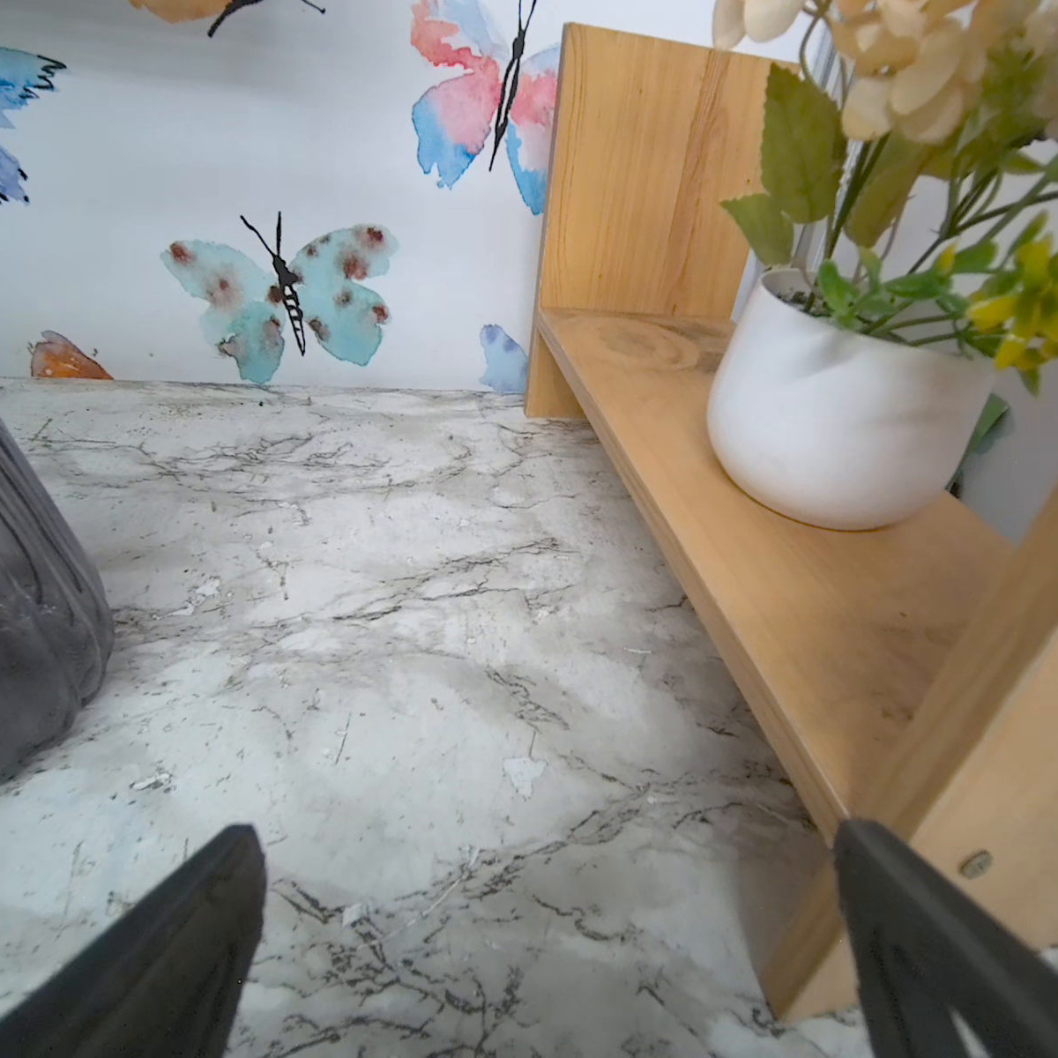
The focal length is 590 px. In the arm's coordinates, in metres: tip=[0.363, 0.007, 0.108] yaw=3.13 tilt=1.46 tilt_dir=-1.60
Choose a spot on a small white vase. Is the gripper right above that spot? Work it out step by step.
Small white vase: at (830, 429)
Going straight down, the gripper lands: below the picture
Offset right in the picture ≈ 0.099 m
Offset up in the picture ≈ 0.138 m
Picture right, in the arm's axes = (cos(yaw), sin(yaw)) = (cos(3.13), sin(3.13)) = (-1.000, 0.012)
Picture up, in the arm's axes = (-sin(yaw), cos(yaw)) = (-0.012, -1.000)
Move = offset right × picture right + offset up × picture up = 0.099 × (-1.000, 0.012) + 0.138 × (-0.012, -1.000) = (-0.101, -0.137) m
Target = tip + move = (0.363, 0.007) + (-0.101, -0.137) = (0.262, -0.130) m
Length of the move = √((-0.101)² + (-0.137)²) = 0.170 m
Lined up (within 0.02 m)? 0.170 ≥ 0.02, so no
